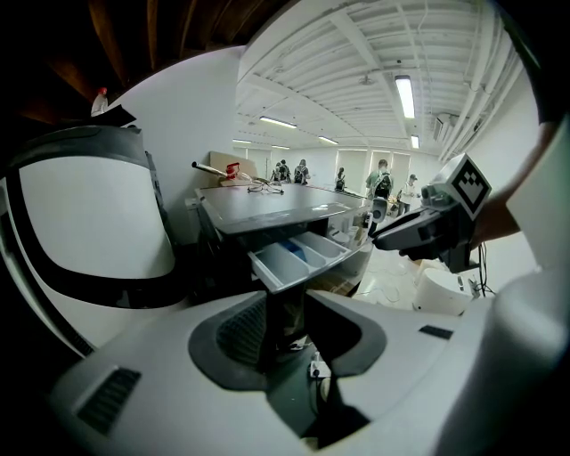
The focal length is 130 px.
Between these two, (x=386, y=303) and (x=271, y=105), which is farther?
(x=271, y=105)

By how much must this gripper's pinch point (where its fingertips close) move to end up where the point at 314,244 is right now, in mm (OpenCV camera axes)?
(41, -23, 122)

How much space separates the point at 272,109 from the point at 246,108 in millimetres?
720

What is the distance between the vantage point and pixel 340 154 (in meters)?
5.357

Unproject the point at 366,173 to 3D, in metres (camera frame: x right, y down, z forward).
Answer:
(3.504, -2.383, 5.151)

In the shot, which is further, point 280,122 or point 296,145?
point 296,145

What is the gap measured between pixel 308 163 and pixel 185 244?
19.549 feet

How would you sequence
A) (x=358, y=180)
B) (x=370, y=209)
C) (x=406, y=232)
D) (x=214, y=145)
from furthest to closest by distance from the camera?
(x=358, y=180) > (x=214, y=145) > (x=370, y=209) > (x=406, y=232)

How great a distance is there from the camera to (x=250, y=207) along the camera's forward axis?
300 mm

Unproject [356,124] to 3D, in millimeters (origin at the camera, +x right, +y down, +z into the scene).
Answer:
(2163, -3201, 3260)

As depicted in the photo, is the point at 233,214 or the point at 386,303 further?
the point at 386,303

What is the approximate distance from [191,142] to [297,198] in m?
1.391

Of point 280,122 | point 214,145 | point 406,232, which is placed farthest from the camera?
point 280,122

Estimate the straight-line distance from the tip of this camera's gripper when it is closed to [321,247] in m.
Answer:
0.123

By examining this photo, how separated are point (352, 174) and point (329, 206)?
245.23 inches

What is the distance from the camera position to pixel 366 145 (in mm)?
4784

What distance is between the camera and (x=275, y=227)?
8.13 inches

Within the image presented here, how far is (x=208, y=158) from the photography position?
1.241 m

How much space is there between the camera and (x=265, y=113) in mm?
3127

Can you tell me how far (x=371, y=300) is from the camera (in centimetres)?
137.6

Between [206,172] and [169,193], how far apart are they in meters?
0.448

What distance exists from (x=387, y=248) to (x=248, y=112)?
15.055 feet

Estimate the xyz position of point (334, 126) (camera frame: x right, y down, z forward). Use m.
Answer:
(1.590, -3.364, 3.720)

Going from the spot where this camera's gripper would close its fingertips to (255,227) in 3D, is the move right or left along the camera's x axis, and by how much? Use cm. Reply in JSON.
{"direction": "left", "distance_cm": 5.5}

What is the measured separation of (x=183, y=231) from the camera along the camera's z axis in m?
1.307

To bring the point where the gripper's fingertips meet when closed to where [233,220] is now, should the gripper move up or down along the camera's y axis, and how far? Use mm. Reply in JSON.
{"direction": "up", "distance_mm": 65}

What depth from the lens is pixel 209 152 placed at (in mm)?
1220
